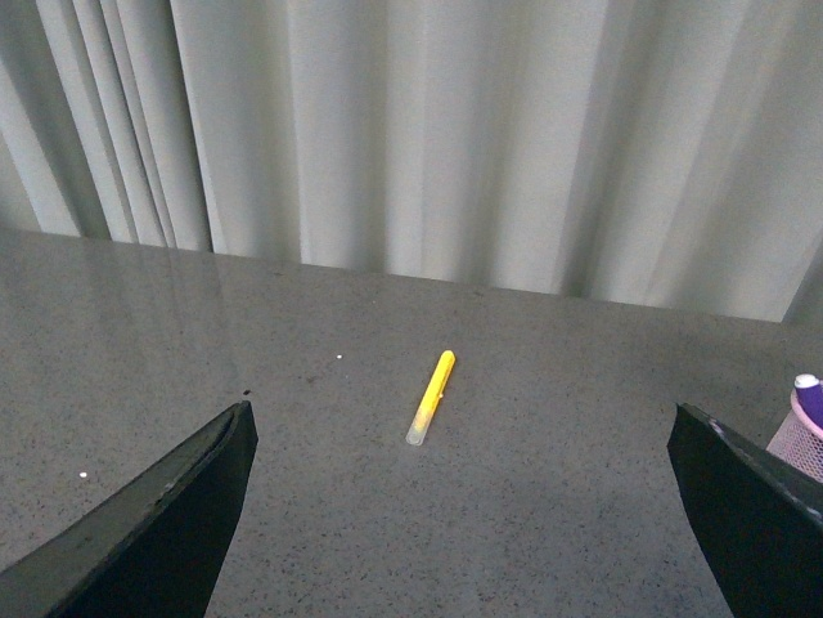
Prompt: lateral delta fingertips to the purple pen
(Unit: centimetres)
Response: right by 28.5 cm

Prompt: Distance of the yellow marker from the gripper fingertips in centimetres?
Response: 39.5 cm

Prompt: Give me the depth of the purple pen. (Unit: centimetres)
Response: 37.8 cm

